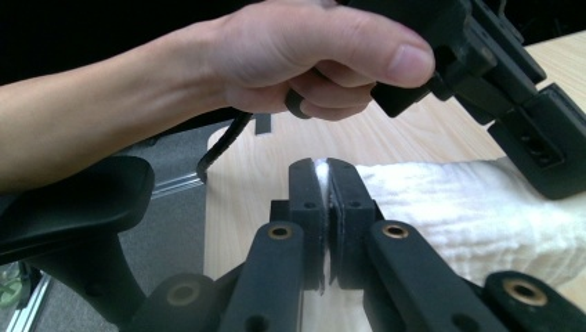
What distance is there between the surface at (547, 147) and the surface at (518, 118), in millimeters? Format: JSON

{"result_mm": 16}

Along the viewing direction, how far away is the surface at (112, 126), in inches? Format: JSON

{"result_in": 7.8}

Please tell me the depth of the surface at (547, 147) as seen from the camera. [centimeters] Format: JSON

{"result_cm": 11.4}

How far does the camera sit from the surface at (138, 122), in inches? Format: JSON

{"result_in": 7.7}

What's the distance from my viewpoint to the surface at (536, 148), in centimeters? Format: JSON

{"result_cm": 11.9}

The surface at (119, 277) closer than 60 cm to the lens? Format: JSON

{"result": true}

